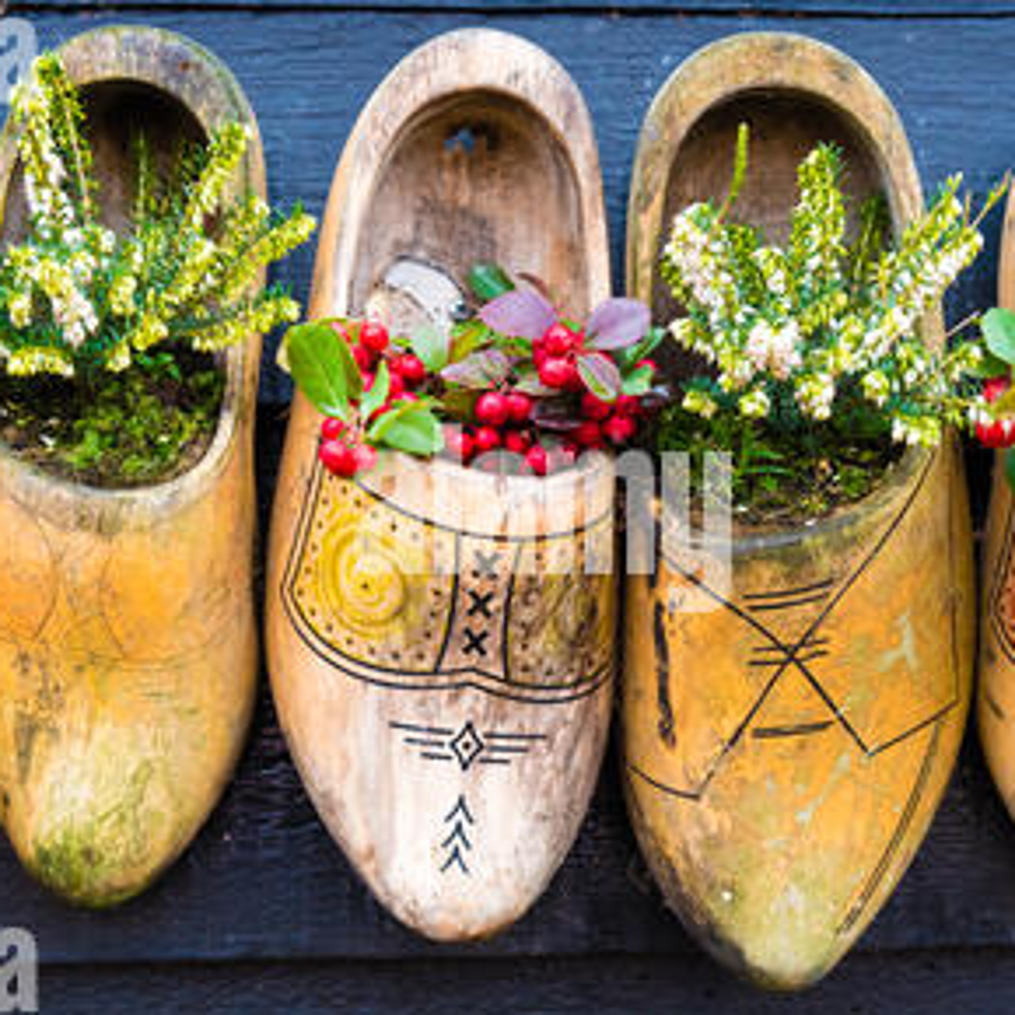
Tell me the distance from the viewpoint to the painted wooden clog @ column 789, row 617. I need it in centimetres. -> 70.5
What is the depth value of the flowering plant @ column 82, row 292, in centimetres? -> 68.4
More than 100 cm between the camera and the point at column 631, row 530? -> No
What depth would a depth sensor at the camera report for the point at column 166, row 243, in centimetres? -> 70.2
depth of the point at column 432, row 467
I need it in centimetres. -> 69.3
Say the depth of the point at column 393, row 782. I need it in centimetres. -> 70.3
